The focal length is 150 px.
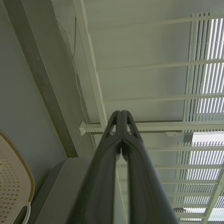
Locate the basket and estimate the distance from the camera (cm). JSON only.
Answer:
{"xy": [12, 173], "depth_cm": 47.2}

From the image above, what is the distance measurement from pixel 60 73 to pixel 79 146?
47.7cm

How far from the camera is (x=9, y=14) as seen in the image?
55.1 cm

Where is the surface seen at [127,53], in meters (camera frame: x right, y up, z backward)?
(0.096, 0.372, -0.948)

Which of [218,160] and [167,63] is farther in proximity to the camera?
[218,160]

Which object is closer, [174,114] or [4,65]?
[4,65]

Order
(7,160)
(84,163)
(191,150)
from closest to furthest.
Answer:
(7,160) → (84,163) → (191,150)

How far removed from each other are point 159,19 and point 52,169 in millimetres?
990

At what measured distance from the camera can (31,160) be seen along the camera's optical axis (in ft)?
2.184

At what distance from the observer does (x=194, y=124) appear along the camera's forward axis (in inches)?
35.72

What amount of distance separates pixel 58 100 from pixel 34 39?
0.288 metres

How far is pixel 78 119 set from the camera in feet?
3.237

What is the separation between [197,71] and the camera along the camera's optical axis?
83.2 centimetres

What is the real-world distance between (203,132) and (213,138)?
9.0cm

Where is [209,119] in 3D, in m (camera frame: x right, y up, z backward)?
(0.635, -0.050, -0.976)

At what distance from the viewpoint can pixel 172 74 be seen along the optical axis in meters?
0.984

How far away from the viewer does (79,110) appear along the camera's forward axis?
39.81 inches

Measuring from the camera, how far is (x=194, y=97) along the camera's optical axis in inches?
31.94
